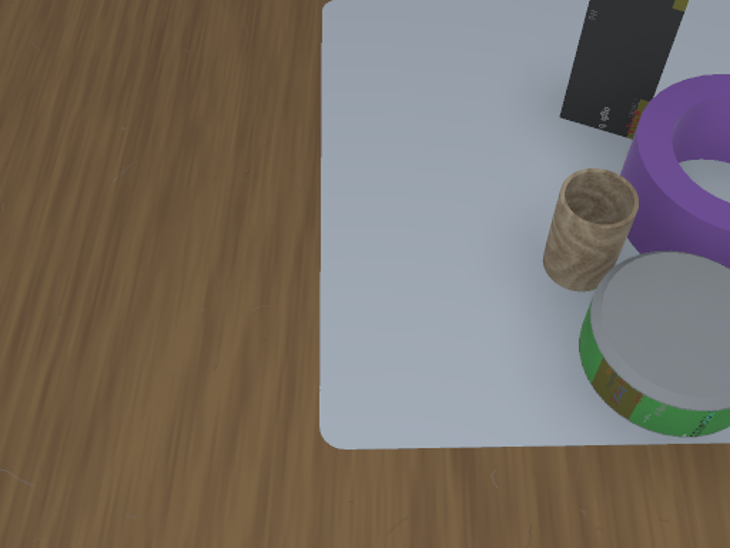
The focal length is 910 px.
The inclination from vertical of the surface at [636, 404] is 0 deg.
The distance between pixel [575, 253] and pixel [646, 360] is 0.066m.
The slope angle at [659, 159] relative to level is 0 deg.
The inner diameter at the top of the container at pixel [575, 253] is 0.033m.
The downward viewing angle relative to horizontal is 55 deg.
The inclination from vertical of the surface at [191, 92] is 90 deg.
